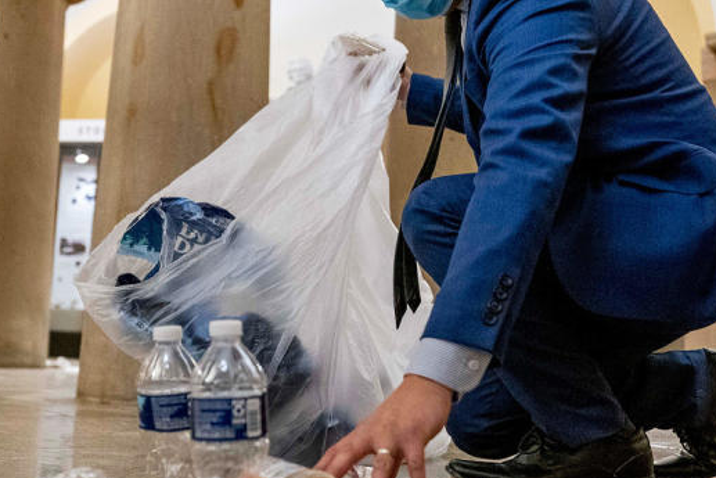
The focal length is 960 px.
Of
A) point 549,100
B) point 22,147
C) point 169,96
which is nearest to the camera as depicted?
point 549,100

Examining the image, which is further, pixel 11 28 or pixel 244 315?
pixel 11 28

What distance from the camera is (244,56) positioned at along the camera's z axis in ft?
11.0

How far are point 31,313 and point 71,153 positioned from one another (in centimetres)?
572

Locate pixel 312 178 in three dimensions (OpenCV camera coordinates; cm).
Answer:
(-9, -12, 191)

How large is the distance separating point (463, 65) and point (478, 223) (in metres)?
0.56

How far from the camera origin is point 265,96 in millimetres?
3335

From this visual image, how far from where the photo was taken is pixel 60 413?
9.80ft

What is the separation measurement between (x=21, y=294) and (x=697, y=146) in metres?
6.11

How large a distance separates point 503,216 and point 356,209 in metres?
0.62

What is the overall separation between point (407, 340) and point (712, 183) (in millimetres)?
873

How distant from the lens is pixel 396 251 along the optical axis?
6.07 ft

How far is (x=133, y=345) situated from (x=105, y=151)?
161 cm

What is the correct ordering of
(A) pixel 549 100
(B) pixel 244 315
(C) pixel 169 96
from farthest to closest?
(C) pixel 169 96
(B) pixel 244 315
(A) pixel 549 100

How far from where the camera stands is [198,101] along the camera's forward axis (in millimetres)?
3250

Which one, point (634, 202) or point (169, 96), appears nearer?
point (634, 202)

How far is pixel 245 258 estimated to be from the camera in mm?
1850

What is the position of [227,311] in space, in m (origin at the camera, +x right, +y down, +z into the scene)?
(-0.25, 0.14, 1.82)

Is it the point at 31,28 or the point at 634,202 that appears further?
the point at 31,28

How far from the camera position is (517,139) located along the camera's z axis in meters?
1.33

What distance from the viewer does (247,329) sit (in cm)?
184

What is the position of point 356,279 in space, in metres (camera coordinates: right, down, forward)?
(0.00, 0.09, 2.15)

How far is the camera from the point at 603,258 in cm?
157
